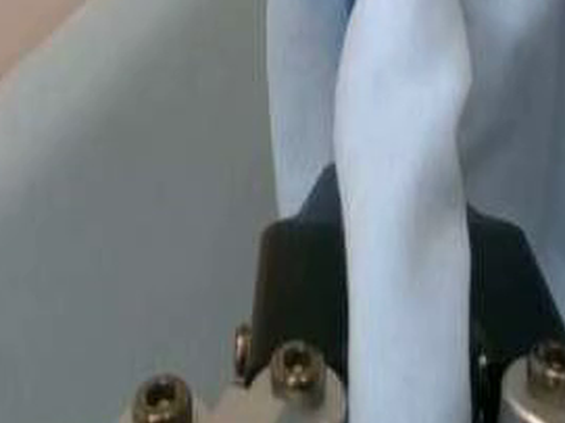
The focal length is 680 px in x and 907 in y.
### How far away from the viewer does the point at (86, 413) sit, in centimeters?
52.2 cm

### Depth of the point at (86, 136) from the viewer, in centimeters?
54.3 cm

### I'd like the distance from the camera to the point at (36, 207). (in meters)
0.506 m

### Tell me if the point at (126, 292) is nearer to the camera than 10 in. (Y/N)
N

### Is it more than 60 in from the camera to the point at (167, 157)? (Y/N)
N

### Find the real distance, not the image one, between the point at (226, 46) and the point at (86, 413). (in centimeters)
28.6 cm

